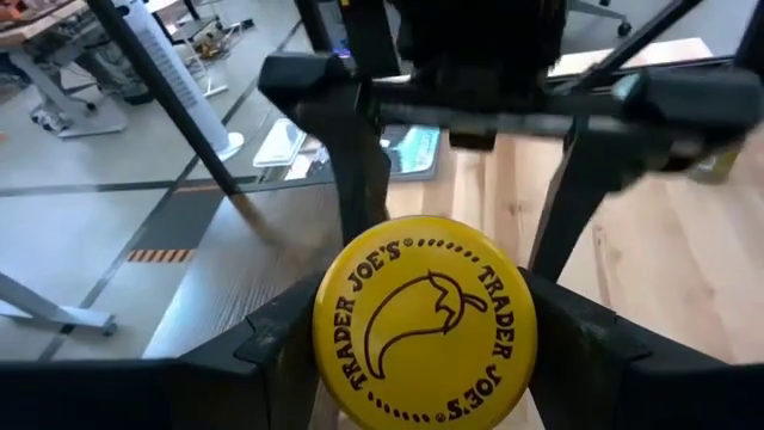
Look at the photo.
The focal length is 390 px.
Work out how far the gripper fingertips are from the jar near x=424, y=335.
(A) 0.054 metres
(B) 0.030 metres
(B)

